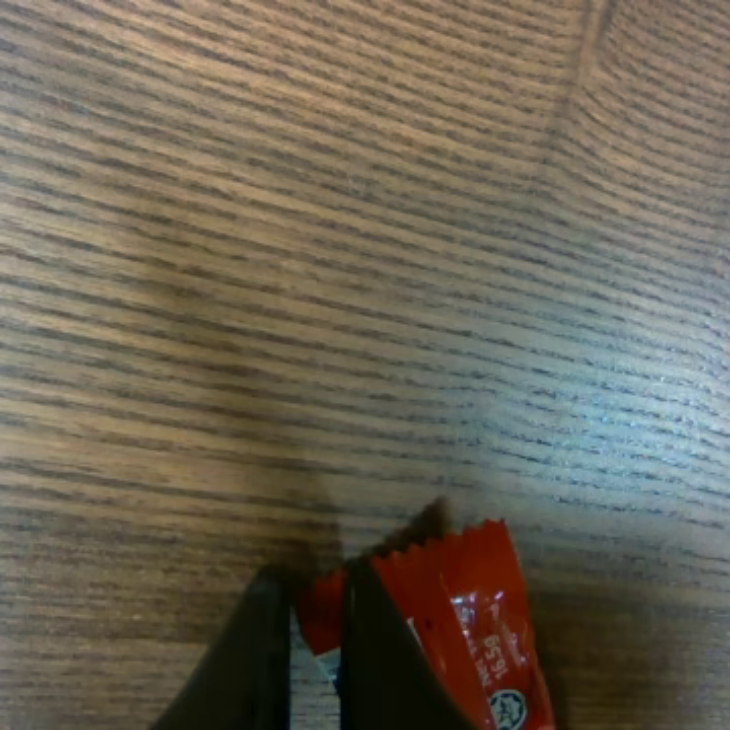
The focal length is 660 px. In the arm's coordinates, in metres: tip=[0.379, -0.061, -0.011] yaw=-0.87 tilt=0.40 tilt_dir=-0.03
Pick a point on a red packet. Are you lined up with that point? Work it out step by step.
Red packet: at (453, 580)
Where the gripper would land: (306, 587)
Offset right in the image ≈ 0.020 m
Offset up in the image ≈ 0.001 m
Image right, in the arm's axes = (cos(yaw), sin(yaw)) = (cos(-0.87), sin(-0.87)) = (0.645, -0.764)
Image up, in the arm's axes = (-sin(yaw), cos(yaw)) = (0.764, 0.645)
Move = offset right × image right + offset up × image up = 0.020 × (0.645, -0.764) + 0.001 × (0.764, 0.645) = (0.014, -0.015) m
Target = tip + move = (0.379, -0.061) + (0.014, -0.015) = (0.393, -0.076) m
Length of the move = √(0.014² + (-0.015)²) = 0.021 m
Lined up (within 0.02 m)? 0.021 ≥ 0.02, so no
